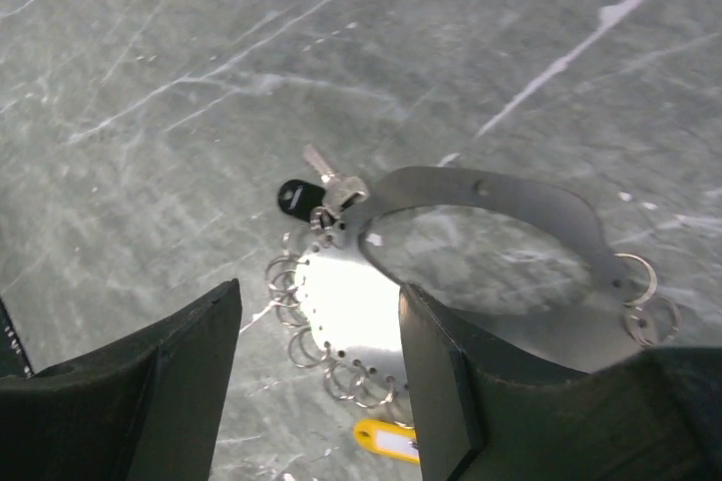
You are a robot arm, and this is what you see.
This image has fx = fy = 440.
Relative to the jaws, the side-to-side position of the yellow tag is 0.03 m right.
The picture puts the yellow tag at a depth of 0.22 m.
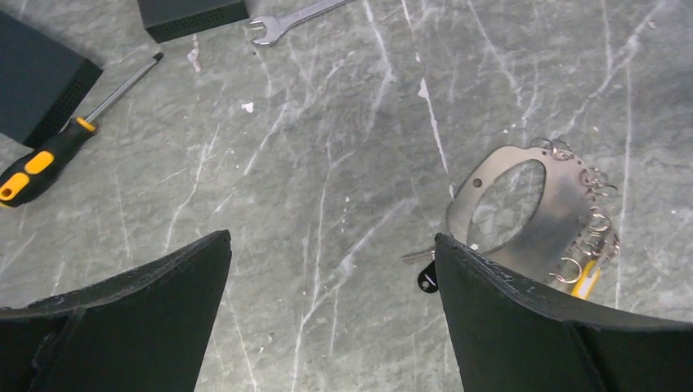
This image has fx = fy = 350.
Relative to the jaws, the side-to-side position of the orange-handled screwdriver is 0.28 m left.
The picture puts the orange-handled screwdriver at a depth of 0.31 m.
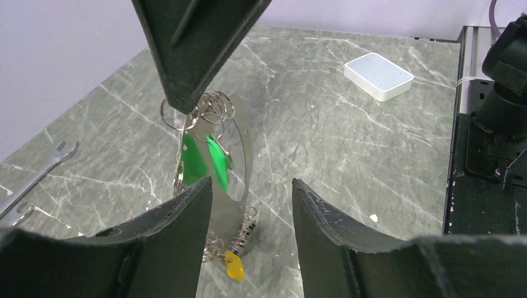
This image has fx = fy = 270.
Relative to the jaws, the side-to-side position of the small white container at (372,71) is 0.20 m right.
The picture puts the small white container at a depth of 0.47 m.
